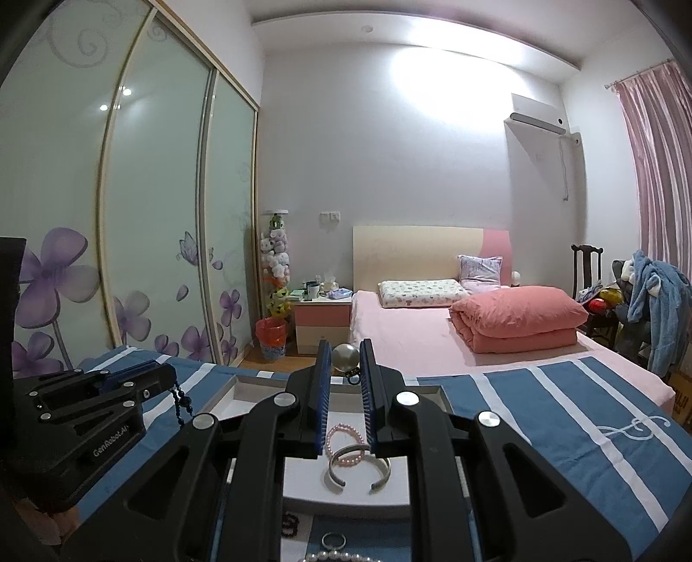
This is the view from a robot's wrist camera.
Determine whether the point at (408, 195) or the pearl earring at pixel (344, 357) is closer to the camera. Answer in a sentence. Checking the point at (408, 195) against the pearl earring at pixel (344, 357), the one with less depth is the pearl earring at pixel (344, 357).
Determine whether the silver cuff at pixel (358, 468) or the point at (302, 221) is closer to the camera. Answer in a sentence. Checking the silver cuff at pixel (358, 468) against the point at (302, 221), the one with less depth is the silver cuff at pixel (358, 468).
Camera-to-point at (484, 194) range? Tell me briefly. The point at (484, 194) sits 7.0 feet from the camera.
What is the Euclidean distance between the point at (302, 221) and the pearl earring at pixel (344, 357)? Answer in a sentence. A straight line from the point at (302, 221) to the pearl earring at pixel (344, 357) would be 7.5 feet long.
